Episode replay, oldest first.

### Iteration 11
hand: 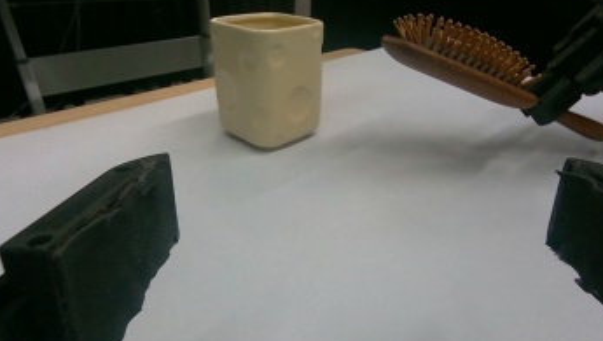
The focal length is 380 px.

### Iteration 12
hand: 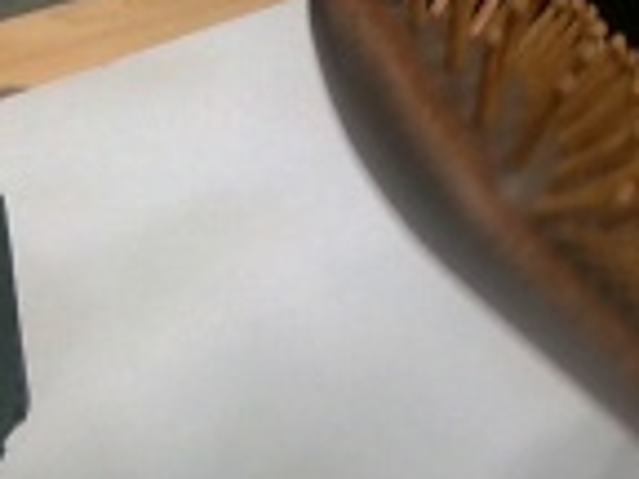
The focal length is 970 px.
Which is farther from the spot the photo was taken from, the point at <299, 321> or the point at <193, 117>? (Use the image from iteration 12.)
The point at <193, 117>.

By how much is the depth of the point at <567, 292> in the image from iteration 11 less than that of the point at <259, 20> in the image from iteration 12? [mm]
395 mm.

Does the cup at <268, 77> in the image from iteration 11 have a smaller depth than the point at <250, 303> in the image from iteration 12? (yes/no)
Yes.

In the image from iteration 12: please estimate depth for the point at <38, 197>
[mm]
443 mm.

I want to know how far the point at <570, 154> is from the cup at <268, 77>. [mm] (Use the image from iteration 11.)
304 mm.

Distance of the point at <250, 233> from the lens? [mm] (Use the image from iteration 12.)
446 mm.

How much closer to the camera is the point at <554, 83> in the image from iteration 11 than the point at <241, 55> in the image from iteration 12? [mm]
248 mm.

